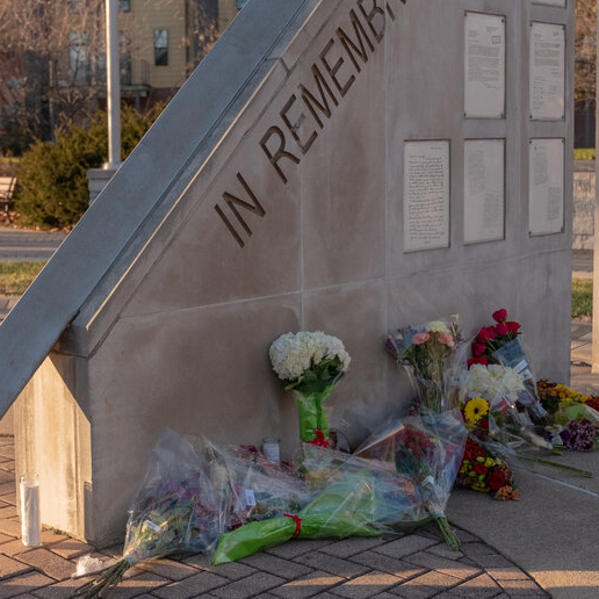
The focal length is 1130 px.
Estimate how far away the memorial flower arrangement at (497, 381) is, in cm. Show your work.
Opposite edges: (461, 385), (524, 385)
Actual size: about 34.0 cm
Size in the image = 524 - 461 = 63 px
Depth = focal length * actual size / size in the image = 1130 * 34.0 / 63 = 609.8 cm
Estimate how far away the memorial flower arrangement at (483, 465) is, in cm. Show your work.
Opposite edges: (458, 471), (517, 492)
Actual size: about 30.2 cm
Size in the image = sqrt((517 - 458)^2 + (492 - 471)^2) = 63 px
Depth = focal length * actual size / size in the image = 1130 * 30.2 / 63 = 541.7 cm
